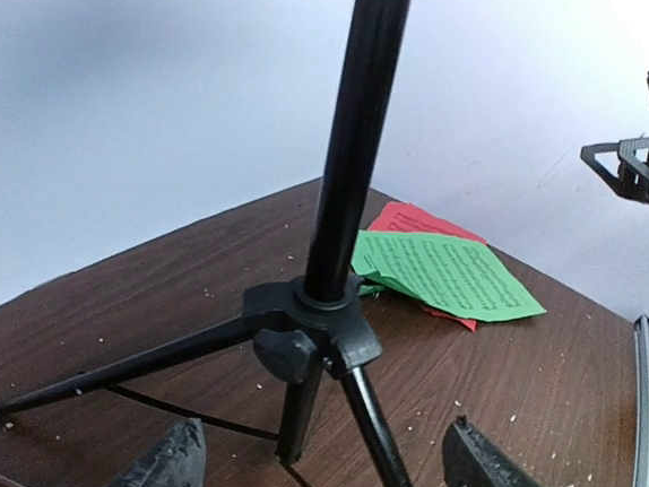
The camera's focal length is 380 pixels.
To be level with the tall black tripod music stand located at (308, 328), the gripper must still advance 2.6 inches.
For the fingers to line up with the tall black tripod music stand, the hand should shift 0.3 inches left.
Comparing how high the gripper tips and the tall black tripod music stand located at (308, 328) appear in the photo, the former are lower.
